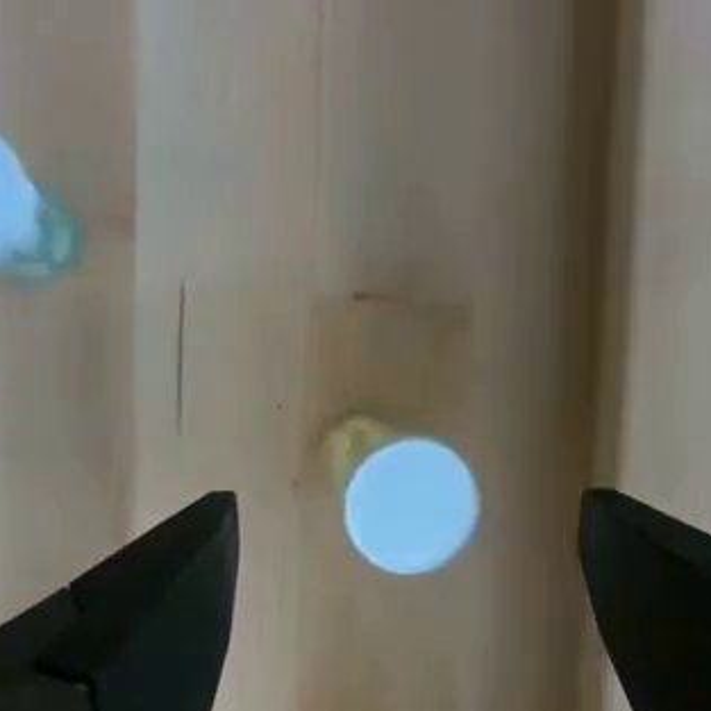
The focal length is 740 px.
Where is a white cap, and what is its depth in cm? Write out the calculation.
Pixel: (414, 503)
Opposite edges: (344, 506), (478, 506)
Apparent size = 478 − 344 = 134 px
True size ≈ 2.4 cm
Distance = focal length × true size / apparent size = 740 × 2.4 / 134 = 13.3 cm
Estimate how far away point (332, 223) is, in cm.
18.9
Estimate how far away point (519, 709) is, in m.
0.21
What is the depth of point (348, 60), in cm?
18.6
